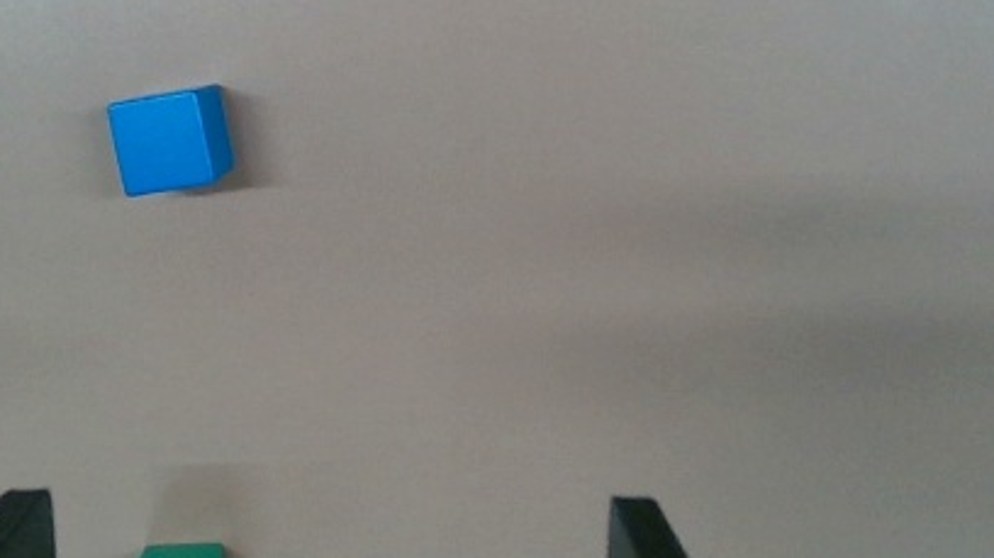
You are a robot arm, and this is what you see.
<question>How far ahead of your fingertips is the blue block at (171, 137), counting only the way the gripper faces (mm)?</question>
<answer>336mm</answer>
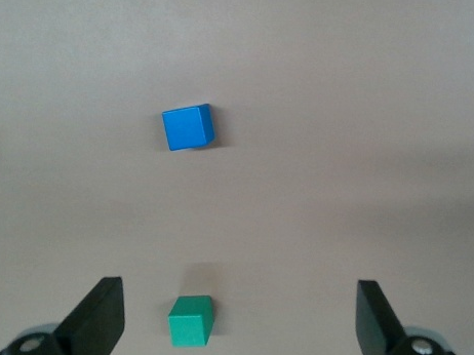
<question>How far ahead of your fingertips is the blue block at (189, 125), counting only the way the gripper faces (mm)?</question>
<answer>338mm</answer>
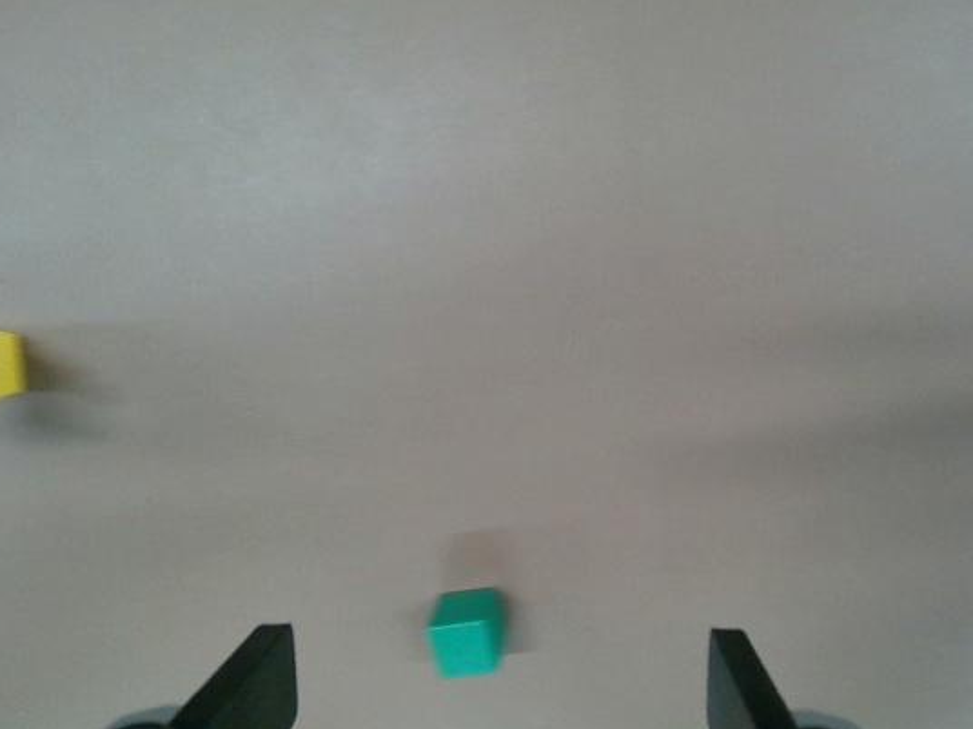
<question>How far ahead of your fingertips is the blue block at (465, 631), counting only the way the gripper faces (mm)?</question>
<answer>360mm</answer>
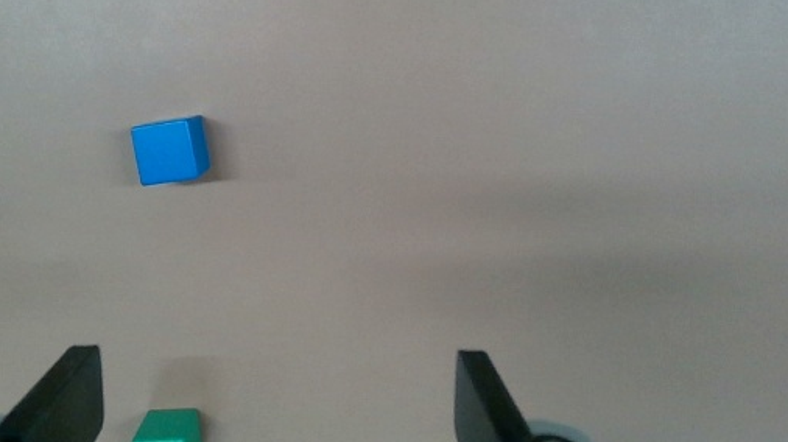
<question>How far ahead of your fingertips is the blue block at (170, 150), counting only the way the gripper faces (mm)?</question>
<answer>339mm</answer>
